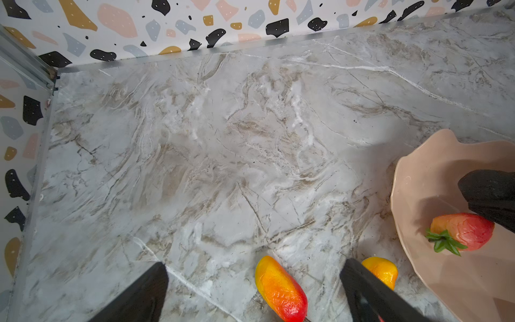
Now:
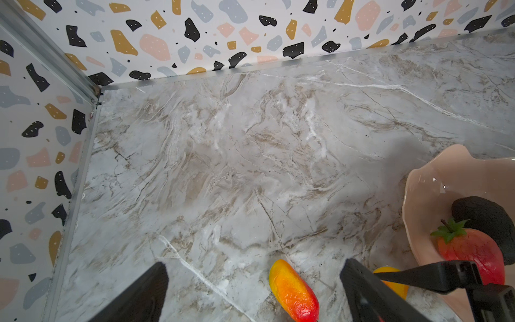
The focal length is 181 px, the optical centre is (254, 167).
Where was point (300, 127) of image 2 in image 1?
[286, 113]
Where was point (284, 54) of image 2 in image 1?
[267, 32]
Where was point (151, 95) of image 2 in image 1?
[118, 78]
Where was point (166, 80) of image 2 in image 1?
[135, 61]
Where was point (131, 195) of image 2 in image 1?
[99, 194]
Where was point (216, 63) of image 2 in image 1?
[191, 41]
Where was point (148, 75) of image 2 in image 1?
[113, 55]
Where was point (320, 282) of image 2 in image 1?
[308, 276]
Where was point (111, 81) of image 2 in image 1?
[69, 62]
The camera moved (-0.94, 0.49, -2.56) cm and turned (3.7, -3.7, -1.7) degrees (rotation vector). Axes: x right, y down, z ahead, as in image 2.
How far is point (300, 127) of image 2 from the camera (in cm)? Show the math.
In image 1: (286, 113)
Lens distortion: small
Without the rotation = (286, 113) rotated by (-3.7, 3.7, 1.7) degrees = (299, 126)
Shift in x = 299 - 300 = -1 px, too small to triangulate
Depth ~ 38.4 cm
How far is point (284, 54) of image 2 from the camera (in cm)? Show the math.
In image 1: (267, 32)
Lens distortion: small, but non-square pixels can throw off triangulation
Depth ~ 47.8 cm
